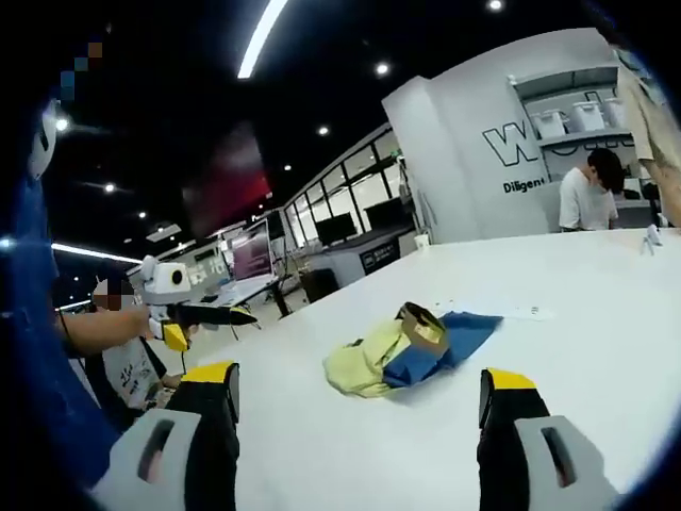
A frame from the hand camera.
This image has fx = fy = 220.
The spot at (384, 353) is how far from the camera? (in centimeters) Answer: Close to 29.9 centimeters.
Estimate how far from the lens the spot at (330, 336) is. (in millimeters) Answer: The spot at (330, 336) sits about 522 millimeters away.
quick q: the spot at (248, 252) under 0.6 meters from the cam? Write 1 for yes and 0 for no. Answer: 0
